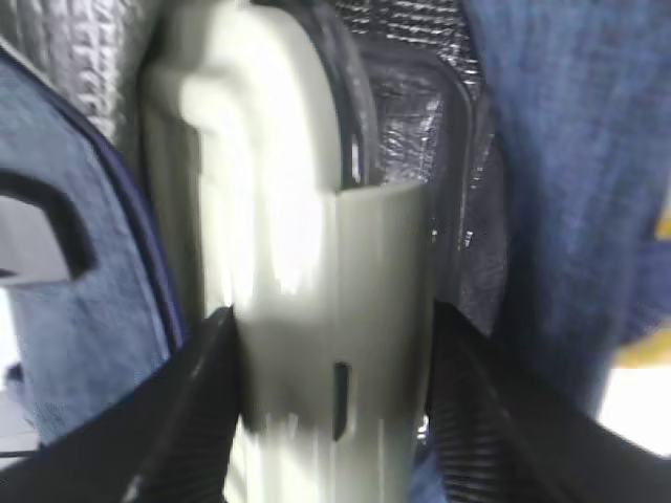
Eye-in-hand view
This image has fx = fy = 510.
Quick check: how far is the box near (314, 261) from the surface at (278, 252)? 0.3 inches
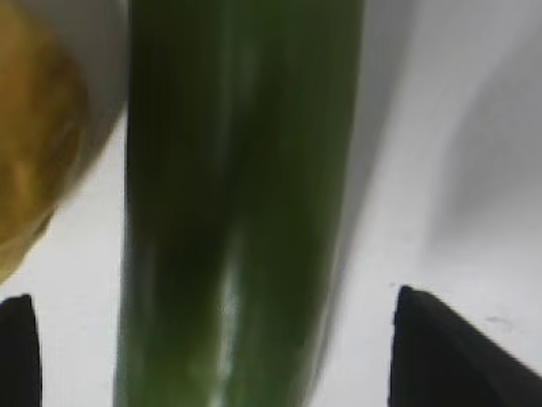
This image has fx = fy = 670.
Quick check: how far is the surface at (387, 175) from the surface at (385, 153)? 0.2 inches
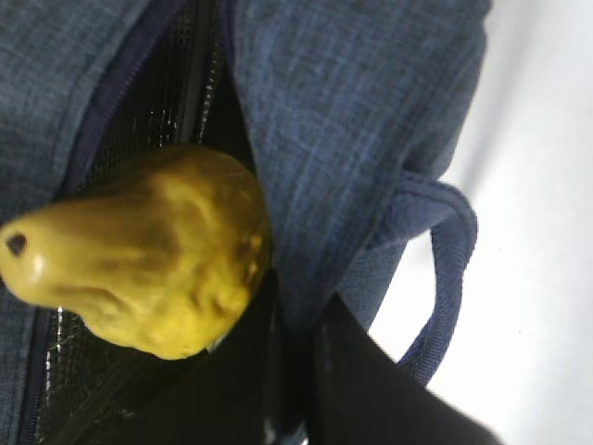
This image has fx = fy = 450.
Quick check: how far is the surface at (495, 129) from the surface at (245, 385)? 9.5 inches
